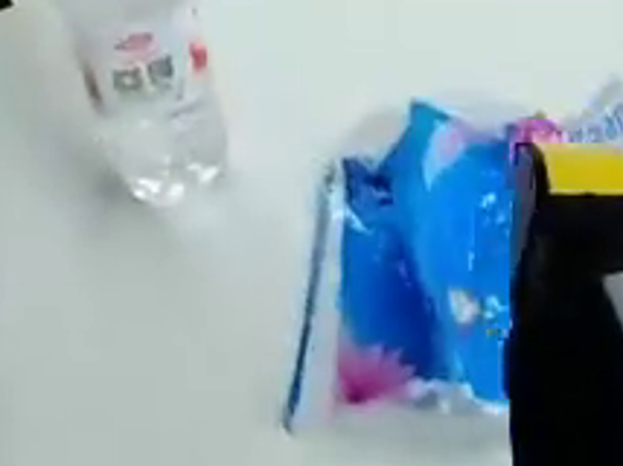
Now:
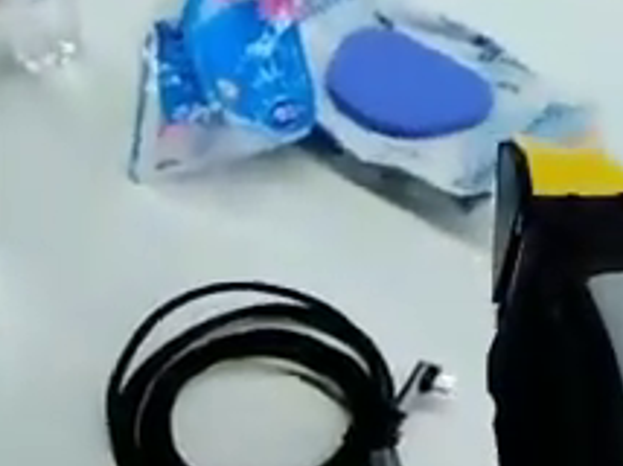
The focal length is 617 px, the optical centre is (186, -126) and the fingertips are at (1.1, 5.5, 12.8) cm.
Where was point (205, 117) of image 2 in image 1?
[418, 357]
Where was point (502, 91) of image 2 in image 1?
out of view
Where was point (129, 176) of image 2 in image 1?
[286, 422]
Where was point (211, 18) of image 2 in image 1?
[440, 174]
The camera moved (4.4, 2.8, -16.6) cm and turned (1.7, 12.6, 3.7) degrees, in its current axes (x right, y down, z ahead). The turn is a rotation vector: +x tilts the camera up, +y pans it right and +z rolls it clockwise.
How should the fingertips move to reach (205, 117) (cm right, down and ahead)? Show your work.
Same point in image 1: (418, 357)
Lens distortion: too large to triangulate
Estimated depth ≈ 29.2 cm
Right of the camera ≈ 0.9 cm
Down from the camera ≈ 12.2 cm
Offset = (right, down, depth) - fingertips = (0.9, 12.2, 29.2) - (1.1, 5.5, 12.8) = (-0.2, 6.7, 16.4) cm
Is that point where the fingertips would close? no
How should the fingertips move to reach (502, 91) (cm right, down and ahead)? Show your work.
Same point in image 1: out of view, so can't triangulate
Estimated depth ≈ 30.1 cm
Right of the camera ≈ 17.9 cm
Down from the camera ≈ 12.3 cm
Offset = (right, down, depth) - fingertips = (17.9, 12.3, 30.1) - (1.1, 5.5, 12.8) = (16.8, 6.8, 17.3) cm
Is that point where the fingertips would close? no
